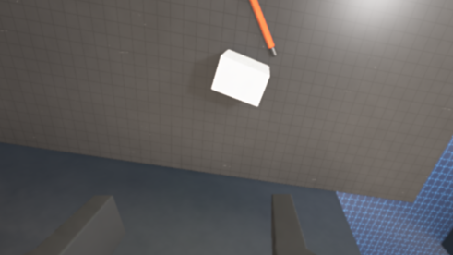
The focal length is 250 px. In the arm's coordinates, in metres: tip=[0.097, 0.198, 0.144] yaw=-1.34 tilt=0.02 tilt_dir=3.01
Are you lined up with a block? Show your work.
Block: pixel (241, 78)
Where the gripper would land: (242, 80)
Error right in the image: about -0.001 m
Error up in the image: about 0.003 m
Image right, in the arm's axes = (cos(yaw), sin(yaw)) = (cos(-1.34), sin(-1.34)) = (0.229, -0.973)
Image up, in the arm's axes = (-sin(yaw), cos(yaw)) = (0.973, 0.229)
Move = error right * image right + error up * image up = -0.001 * (0.229, -0.973) + 0.003 * (0.973, 0.229) = (0.003, 0.002) m
Target = tip + move = (0.097, 0.198) + (0.003, 0.002) = (0.100, 0.200) m
Distance to move = sqrt(0.003^2 + 0.002^2) = 0.004 m
Lined up (within 0.02 m)? 0.004 < 0.02, so yes
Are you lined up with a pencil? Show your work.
Pencil: pixel (256, 7)
Where the gripper would land: (242, 80)
Error right in the image: about 0.017 m
Error up in the image: about 0.080 m
Image right, in the arm's axes = (cos(yaw), sin(yaw)) = (cos(-1.34), sin(-1.34)) = (0.229, -0.973)
Image up, in the arm's axes = (-sin(yaw), cos(yaw)) = (0.973, 0.229)
Move = error right * image right + error up * image up = 0.017 * (0.229, -0.973) + 0.080 * (0.973, 0.229) = (0.082, 0.002) m
Target = tip + move = (0.097, 0.198) + (0.082, 0.002) = (0.179, 0.200) m
Distance to move = sqrt(0.082^2 + 0.002^2) = 0.082 m
Lined up (within 0.02 m)? 0.082 >= 0.02, so no
